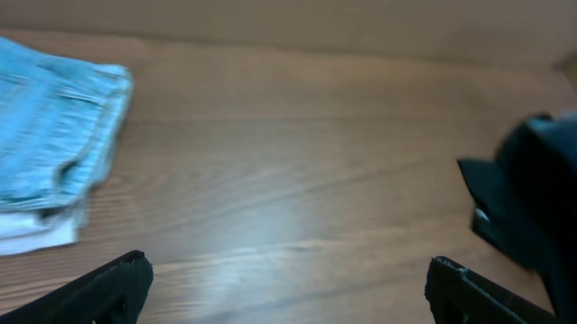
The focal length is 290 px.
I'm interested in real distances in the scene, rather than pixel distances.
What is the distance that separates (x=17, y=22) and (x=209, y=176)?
1.250 ft

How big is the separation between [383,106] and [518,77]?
48.1 cm

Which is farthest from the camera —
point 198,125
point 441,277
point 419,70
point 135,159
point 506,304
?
point 419,70

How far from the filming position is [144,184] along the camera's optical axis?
40.6 cm

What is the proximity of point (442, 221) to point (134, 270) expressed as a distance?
54.0 cm

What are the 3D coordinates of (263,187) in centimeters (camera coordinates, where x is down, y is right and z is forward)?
(3.9, -3.9, 45.2)

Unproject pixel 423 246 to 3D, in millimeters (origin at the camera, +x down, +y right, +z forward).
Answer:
(141, 224, 484)

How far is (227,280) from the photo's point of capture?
384 millimetres

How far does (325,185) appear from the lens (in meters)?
0.483

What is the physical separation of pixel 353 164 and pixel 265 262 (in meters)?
0.226

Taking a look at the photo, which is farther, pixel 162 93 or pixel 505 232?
pixel 505 232

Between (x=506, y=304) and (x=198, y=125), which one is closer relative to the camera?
(x=506, y=304)

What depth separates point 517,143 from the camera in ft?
2.097

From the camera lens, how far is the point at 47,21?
45.5 centimetres

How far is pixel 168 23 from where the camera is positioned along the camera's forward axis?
1.625 feet

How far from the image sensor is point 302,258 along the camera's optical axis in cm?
42.2

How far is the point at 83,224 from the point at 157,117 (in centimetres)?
18.0

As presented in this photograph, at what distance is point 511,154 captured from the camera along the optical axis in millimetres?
620

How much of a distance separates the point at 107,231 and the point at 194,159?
0.146 m

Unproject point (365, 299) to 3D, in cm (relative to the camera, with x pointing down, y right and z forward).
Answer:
(19.9, 11.1, 42.2)

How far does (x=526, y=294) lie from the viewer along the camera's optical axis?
50.0 cm

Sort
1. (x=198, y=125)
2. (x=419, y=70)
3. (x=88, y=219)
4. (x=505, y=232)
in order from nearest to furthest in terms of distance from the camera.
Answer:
1. (x=88, y=219)
2. (x=198, y=125)
3. (x=505, y=232)
4. (x=419, y=70)

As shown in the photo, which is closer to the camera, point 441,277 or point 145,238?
point 441,277
